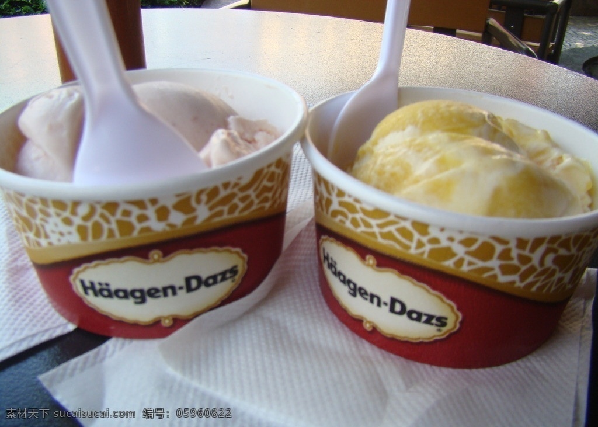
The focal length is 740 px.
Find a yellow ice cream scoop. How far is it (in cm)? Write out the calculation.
Position in the image: (472, 163)
Endpoints: (360, 147), (590, 186)
Apparent size = √((590 - 360)² + (186 - 147)²) = 233 px
Real size ≈ 6.6 cm
Distance = focal length × real size / apparent size = 740 × 6.6 / 233 = 21.0 cm
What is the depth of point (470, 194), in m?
0.20
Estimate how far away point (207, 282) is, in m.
0.21
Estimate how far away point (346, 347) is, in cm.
21.8
